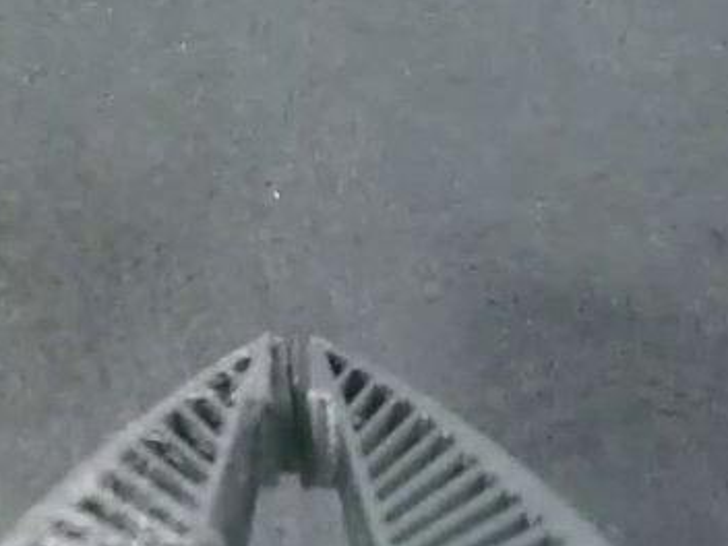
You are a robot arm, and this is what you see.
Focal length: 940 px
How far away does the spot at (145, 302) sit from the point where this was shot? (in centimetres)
20.6 cm from the camera.
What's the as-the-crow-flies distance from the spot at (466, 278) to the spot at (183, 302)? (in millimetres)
I'd say 62 mm.
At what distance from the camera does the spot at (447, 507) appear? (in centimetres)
Its depth is about 10.0 cm.
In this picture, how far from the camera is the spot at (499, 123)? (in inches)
Looks like 8.4 in.
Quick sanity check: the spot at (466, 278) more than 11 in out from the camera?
no
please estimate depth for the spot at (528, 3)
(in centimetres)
Around 22.4 cm.
